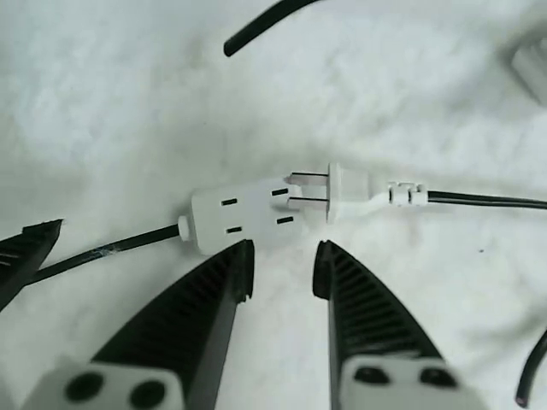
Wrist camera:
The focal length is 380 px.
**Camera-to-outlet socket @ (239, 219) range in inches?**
7.1 inches

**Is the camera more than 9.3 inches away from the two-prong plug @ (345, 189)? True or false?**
False

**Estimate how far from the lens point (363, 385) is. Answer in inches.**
2.9 inches

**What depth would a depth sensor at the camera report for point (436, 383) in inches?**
3.0 inches

